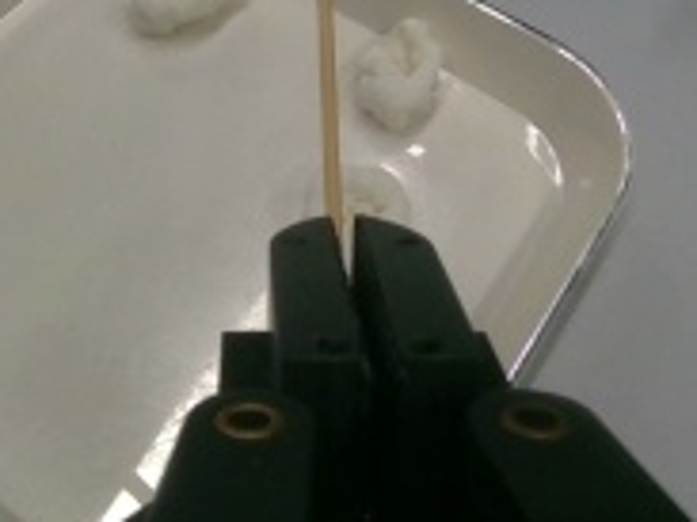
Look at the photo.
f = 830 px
Based on this photo, what's the distance between the spot at (584, 348) and the spot at (535, 234)? Report lengths in cm. A rough figure will do. -> 3 cm
Does the camera see the spot at (325, 348) from a shorter distance than the spot at (538, 55)? -> Yes
need distance the spot at (119, 447) to the spot at (9, 333)
Report lengths in cm. A rough figure will do. -> 3 cm
Give the depth of the spot at (119, 447) relative to the camera. Report lengths in cm. A rough figure will do. -> 15 cm
Depth of the spot at (9, 333) from the viewer? Report lengths in cm. A rough figure will do. -> 16 cm
